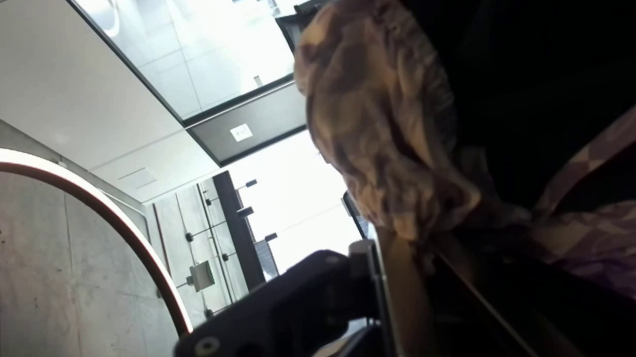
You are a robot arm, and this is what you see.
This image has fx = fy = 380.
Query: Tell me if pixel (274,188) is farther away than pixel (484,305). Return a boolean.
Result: True
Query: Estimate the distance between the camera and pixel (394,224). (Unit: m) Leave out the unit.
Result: 0.12
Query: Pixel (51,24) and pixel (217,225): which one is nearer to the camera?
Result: pixel (51,24)
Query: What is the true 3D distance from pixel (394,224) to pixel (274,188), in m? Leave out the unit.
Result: 5.13
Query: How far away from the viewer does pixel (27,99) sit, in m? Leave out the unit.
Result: 3.01
